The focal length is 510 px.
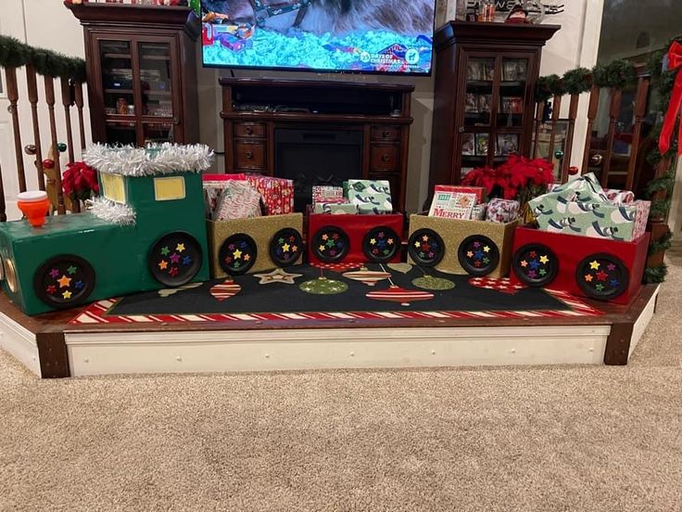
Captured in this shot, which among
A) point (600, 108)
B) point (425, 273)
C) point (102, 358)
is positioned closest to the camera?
point (102, 358)

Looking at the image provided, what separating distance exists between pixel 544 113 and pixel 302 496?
3.26m

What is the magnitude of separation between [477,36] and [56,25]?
281 cm

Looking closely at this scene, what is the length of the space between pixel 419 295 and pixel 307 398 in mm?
589

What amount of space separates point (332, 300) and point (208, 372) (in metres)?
0.45

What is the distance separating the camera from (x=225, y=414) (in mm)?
1300

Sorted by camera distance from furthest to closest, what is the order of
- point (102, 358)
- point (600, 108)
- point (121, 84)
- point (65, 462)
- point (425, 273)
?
point (600, 108), point (121, 84), point (425, 273), point (102, 358), point (65, 462)

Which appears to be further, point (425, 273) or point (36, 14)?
point (36, 14)

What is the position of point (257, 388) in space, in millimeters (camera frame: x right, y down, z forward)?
(-234, 368, 1426)

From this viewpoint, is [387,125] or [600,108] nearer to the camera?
[387,125]

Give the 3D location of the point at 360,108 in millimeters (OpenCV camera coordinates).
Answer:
(142, -1053, 3646)

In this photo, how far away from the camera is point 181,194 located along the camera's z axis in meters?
1.77

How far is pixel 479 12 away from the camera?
11.0 ft

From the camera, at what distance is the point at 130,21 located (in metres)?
3.03

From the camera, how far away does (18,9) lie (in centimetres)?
340

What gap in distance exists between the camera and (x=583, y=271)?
69.7 inches

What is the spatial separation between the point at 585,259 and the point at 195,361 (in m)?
1.32

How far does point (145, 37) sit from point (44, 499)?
110 inches

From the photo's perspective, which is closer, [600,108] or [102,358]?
[102,358]

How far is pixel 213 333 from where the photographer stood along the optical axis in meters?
1.48

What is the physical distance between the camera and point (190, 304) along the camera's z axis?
5.39 feet

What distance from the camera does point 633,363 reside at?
1637 mm

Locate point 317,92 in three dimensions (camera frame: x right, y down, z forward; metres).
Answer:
(-0.17, -1.16, 3.64)
